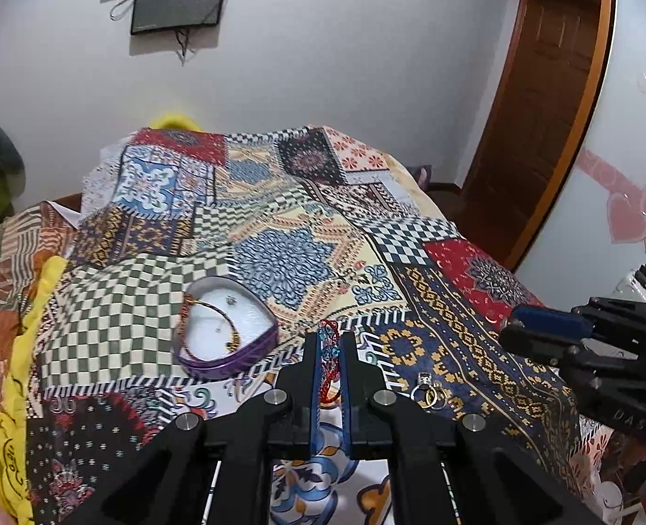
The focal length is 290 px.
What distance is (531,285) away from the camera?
1096 mm

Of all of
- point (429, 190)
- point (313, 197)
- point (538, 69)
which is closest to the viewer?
point (313, 197)

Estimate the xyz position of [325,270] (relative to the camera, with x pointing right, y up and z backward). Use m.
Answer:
(0.003, -0.009, -0.324)

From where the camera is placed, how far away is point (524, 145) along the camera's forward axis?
4.767ft

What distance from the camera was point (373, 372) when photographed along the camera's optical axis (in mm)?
94

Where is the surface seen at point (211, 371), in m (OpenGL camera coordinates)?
(-0.098, -0.095, -0.225)

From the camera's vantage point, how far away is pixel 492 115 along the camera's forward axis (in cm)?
164.7

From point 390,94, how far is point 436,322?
1597 mm

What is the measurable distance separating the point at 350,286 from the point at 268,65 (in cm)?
129.7

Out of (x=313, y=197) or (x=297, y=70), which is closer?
(x=313, y=197)

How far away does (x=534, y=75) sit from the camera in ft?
3.96

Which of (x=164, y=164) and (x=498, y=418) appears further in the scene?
(x=164, y=164)

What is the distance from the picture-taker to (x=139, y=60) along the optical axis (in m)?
0.83

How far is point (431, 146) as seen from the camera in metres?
1.83

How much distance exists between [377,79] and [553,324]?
64.17 inches

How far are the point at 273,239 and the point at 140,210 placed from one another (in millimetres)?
264

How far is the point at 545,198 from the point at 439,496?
53.49 inches

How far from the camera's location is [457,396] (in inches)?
7.83

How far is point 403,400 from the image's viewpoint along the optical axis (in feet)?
0.25

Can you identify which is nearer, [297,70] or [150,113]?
[150,113]

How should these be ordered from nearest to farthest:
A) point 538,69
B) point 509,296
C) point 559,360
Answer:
1. point 559,360
2. point 509,296
3. point 538,69

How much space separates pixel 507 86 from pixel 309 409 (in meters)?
2.31

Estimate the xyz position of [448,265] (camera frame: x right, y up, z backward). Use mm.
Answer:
(175, -3, -376)
